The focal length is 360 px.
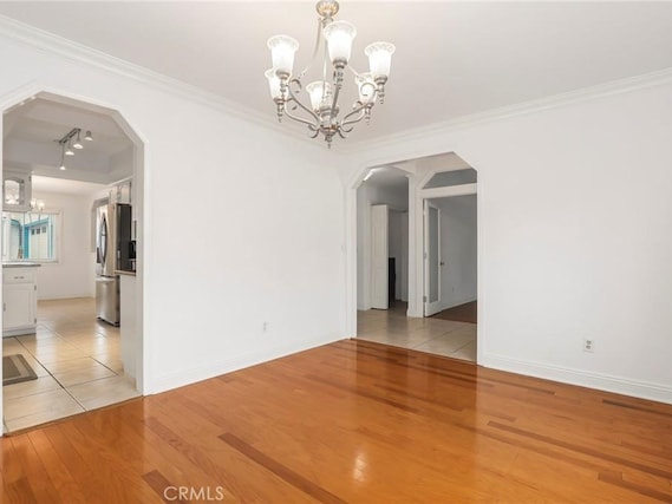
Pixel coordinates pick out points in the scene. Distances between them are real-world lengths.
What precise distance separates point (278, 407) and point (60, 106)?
3738 mm

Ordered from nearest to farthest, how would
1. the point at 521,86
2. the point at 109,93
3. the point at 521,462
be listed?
the point at 521,462 < the point at 109,93 < the point at 521,86

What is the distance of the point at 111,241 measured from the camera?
5.50 m

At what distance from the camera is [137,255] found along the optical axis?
119 inches

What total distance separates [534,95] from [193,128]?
10.5ft

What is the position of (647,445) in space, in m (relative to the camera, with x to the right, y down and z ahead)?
(1.99, 1.24, 2.39)

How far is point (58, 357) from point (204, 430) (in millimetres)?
2709

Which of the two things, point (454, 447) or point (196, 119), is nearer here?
point (454, 447)

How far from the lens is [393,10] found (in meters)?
2.17

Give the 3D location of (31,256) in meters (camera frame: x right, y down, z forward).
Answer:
(-7.55, 0.12, 8.53)

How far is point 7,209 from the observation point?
5.46 m

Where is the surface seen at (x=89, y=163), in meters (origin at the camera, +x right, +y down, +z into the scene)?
(-4.33, -1.55, 6.08)

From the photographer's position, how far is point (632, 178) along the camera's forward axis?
322cm

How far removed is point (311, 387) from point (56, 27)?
332 cm

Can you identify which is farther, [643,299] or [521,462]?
[643,299]

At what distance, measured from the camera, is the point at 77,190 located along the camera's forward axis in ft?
28.1

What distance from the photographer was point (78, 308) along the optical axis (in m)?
7.26

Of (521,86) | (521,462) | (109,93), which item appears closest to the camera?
(521,462)

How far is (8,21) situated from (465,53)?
3.10 m

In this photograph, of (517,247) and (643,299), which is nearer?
(643,299)

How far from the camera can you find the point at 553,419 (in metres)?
2.74

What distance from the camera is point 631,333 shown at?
127 inches

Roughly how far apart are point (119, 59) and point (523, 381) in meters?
4.49
